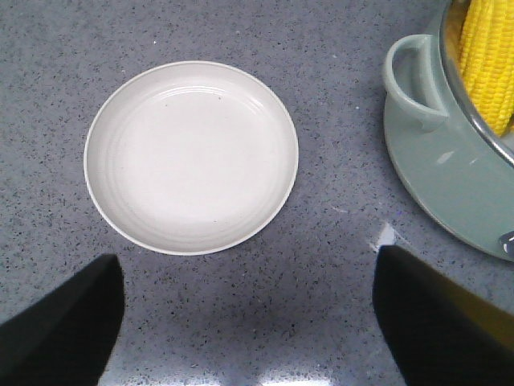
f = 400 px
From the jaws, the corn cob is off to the right as seen in the photo.
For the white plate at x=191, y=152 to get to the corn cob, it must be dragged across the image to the right.
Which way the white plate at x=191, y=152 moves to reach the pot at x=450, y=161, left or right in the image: right.
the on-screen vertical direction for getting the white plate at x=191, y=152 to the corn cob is up
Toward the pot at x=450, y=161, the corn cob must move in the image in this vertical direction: down.
